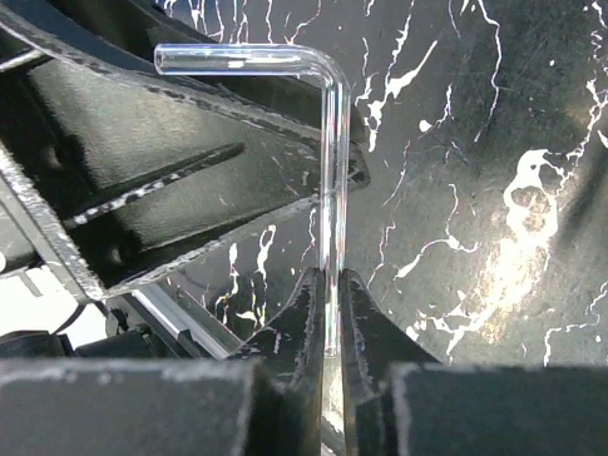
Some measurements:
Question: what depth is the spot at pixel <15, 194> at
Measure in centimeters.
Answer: 12.5 centimeters from the camera.

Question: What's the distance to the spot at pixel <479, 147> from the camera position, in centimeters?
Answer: I'd estimate 21.4 centimeters.

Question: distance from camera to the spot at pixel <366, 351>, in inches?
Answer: It's about 3.3 inches away.

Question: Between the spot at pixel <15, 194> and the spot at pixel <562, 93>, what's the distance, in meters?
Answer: I'd say 0.188 meters.

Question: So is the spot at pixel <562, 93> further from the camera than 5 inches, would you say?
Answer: yes

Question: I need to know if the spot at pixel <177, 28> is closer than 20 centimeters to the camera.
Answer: yes

